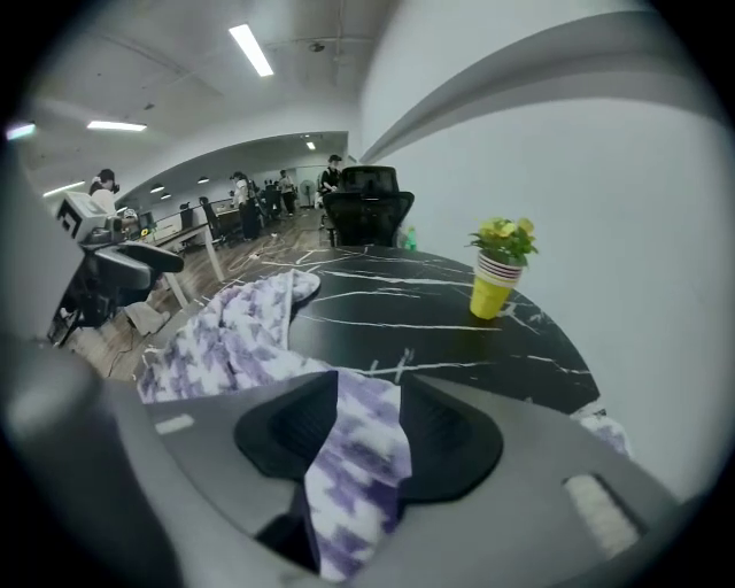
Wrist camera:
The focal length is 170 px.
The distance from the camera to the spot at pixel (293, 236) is 3.6 m.
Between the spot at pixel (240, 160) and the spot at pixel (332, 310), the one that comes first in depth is the spot at pixel (332, 310).
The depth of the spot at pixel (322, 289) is 0.3 m.
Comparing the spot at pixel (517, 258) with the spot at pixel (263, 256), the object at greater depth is the spot at pixel (263, 256).
